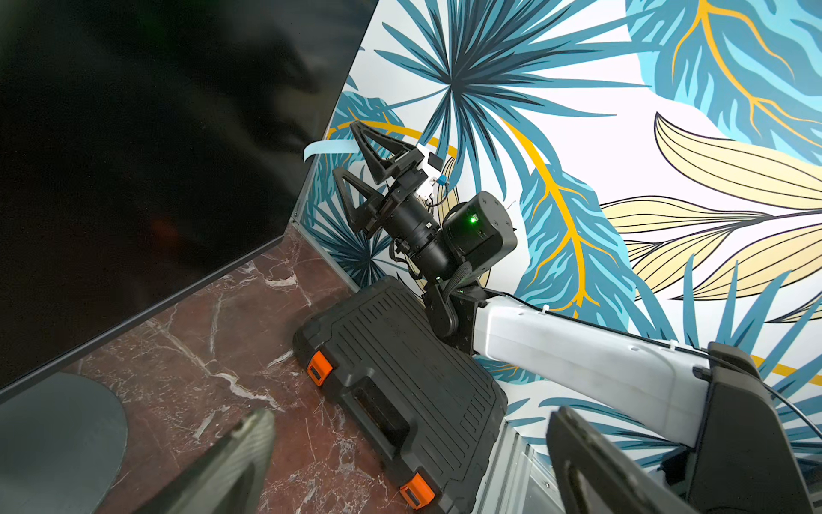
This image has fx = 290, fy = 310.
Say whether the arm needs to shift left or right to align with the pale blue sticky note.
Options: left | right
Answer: left
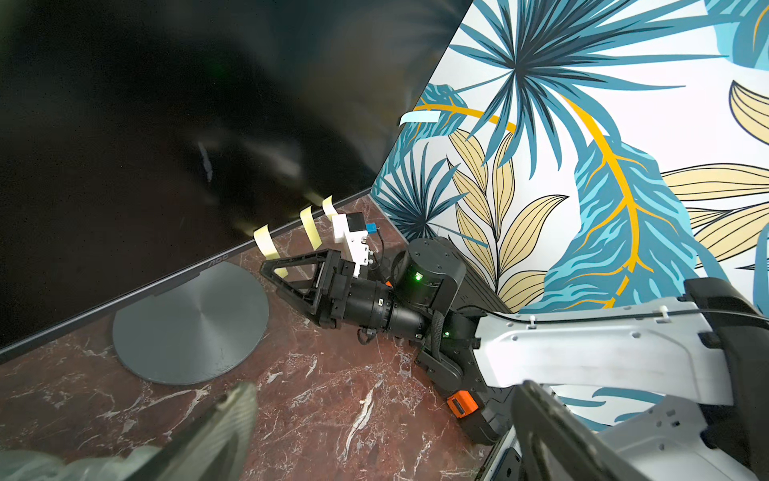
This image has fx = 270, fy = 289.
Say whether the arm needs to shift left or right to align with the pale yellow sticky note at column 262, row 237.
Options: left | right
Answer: left
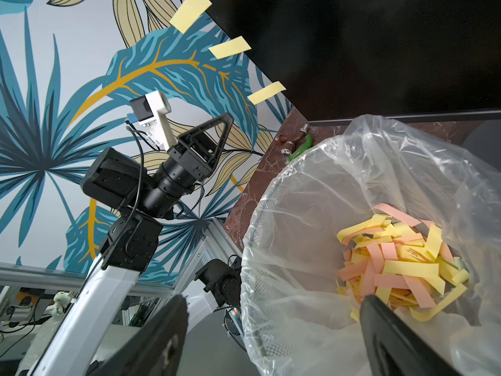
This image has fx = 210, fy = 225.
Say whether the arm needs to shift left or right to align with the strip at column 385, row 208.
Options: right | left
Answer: right
